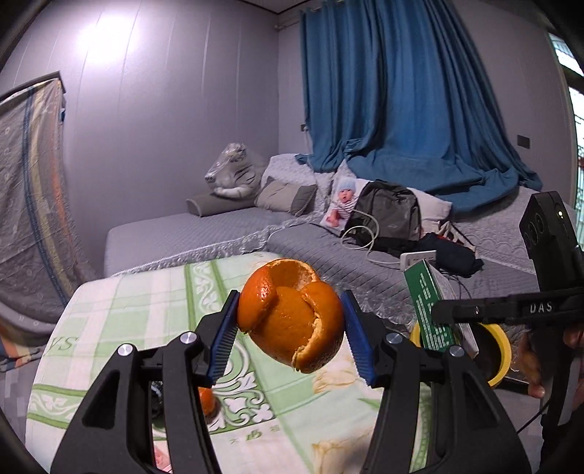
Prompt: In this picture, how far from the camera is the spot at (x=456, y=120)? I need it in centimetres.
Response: 111.7 cm.

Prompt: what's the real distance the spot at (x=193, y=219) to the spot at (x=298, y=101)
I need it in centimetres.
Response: 166.9 cm.

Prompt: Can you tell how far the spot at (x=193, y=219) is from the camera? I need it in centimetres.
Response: 163.9 cm.

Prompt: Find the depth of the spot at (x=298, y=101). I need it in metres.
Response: 2.142 m.

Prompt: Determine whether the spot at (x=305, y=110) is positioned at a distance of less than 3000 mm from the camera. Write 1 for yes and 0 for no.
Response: 1

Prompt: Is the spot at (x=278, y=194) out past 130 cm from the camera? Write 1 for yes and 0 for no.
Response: 1

